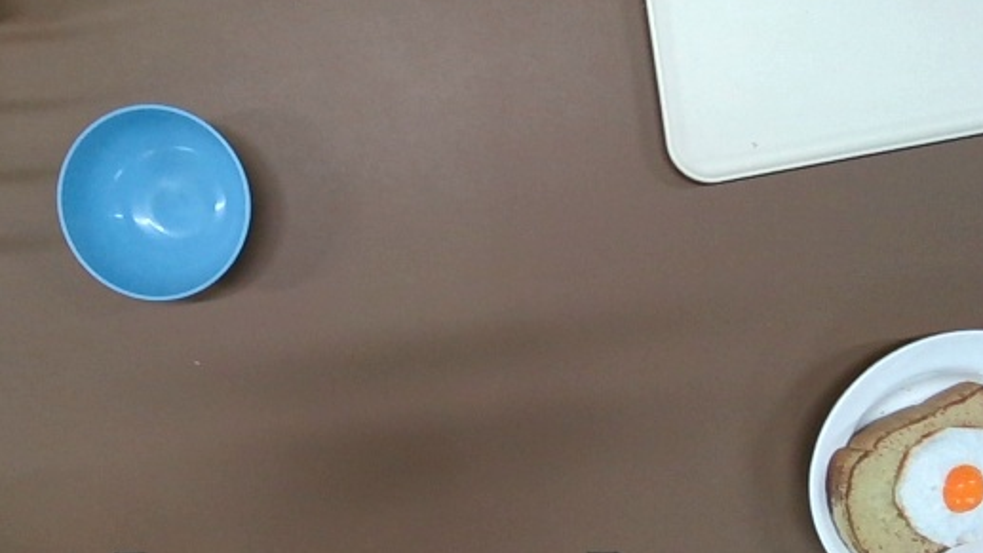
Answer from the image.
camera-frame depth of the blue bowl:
54 cm
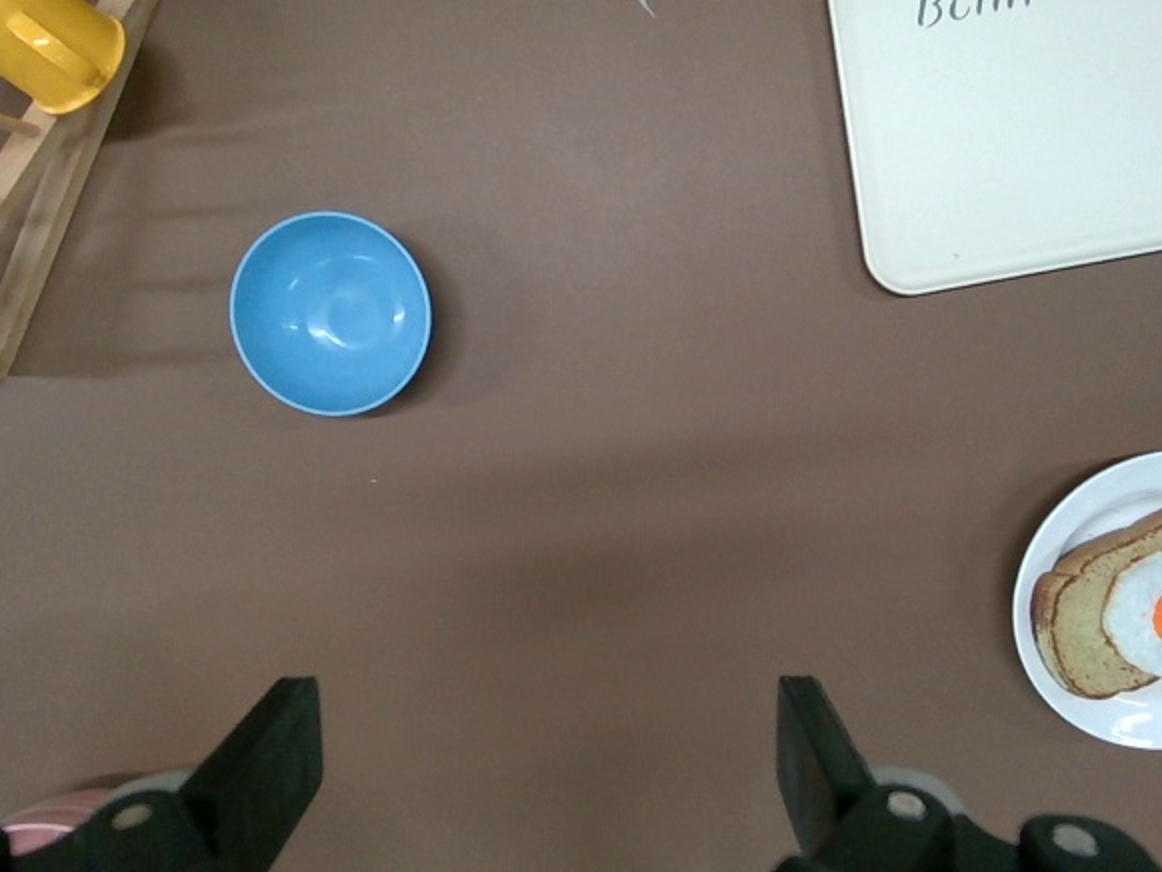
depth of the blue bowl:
55 cm
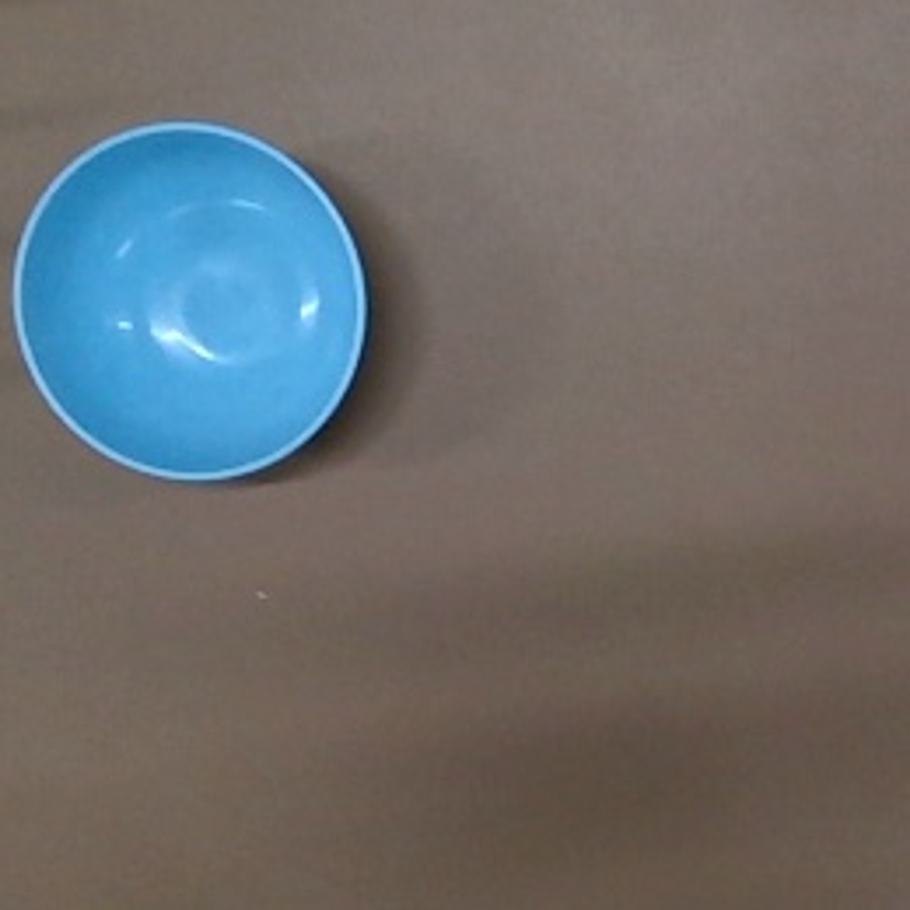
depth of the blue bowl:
55 cm
